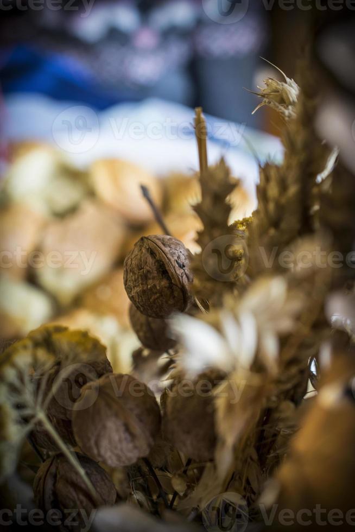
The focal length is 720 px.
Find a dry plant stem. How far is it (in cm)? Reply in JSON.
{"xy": [68, 454], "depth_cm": 28.8}
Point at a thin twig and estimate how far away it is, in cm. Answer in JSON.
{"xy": [201, 138], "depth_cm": 32.8}
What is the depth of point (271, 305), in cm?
25.1
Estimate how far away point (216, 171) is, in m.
0.268
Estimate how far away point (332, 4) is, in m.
0.259
